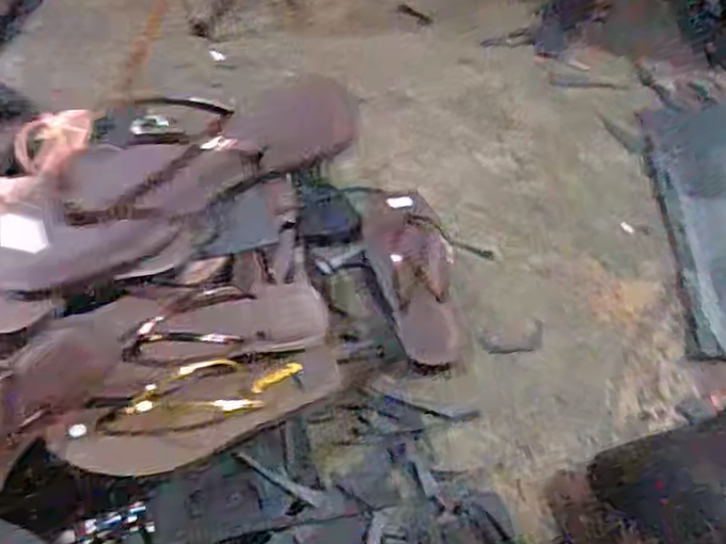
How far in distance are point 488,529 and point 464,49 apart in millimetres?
765

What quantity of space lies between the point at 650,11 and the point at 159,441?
91.5 centimetres

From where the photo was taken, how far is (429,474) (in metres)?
0.70

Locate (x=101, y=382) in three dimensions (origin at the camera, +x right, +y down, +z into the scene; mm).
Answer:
(-216, 91, 624)

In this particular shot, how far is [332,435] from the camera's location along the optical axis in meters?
0.71

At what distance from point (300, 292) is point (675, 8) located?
0.73 meters

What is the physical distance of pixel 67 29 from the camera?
1.14m

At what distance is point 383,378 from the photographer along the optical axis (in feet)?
2.50

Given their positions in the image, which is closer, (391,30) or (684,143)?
(684,143)

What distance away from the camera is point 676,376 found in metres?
0.79

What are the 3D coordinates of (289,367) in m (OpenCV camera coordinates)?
(-0.068, 0.088, 0.704)

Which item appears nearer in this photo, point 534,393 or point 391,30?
point 534,393

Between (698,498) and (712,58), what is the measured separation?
640 millimetres

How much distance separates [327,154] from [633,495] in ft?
1.77

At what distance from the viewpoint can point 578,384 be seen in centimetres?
78.4

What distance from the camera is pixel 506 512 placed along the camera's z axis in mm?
684

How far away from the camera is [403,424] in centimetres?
73.5

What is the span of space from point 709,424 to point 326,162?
0.53 metres

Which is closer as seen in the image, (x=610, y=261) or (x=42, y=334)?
(x=42, y=334)

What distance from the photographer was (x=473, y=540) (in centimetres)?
66.6

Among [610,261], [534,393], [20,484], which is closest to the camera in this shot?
[20,484]

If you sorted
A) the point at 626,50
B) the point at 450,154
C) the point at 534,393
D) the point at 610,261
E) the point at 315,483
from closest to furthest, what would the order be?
the point at 315,483 < the point at 534,393 < the point at 610,261 < the point at 450,154 < the point at 626,50

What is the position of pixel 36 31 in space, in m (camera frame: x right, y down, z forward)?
(-0.497, -0.367, 1.147)
